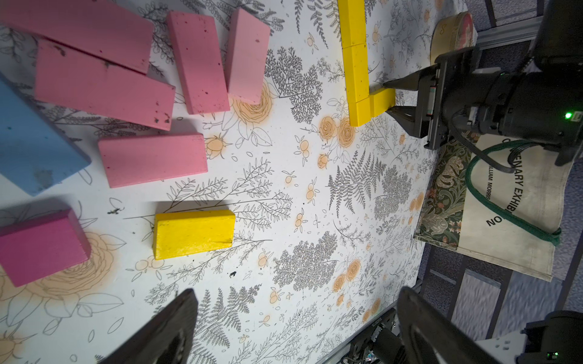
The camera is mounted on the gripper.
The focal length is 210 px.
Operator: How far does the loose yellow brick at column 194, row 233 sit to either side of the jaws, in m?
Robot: left 0.081 meters
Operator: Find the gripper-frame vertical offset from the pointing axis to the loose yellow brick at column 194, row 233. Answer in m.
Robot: down 0.023 meters
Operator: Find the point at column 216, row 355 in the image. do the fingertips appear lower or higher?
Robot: higher
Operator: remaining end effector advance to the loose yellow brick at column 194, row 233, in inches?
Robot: 2.7 inches
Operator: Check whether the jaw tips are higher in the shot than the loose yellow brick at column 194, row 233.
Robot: no
